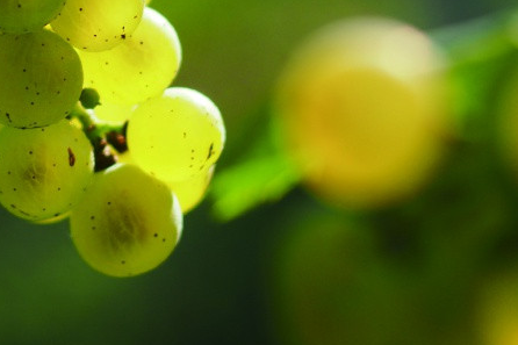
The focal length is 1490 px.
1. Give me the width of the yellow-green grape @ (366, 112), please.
1.5 cm
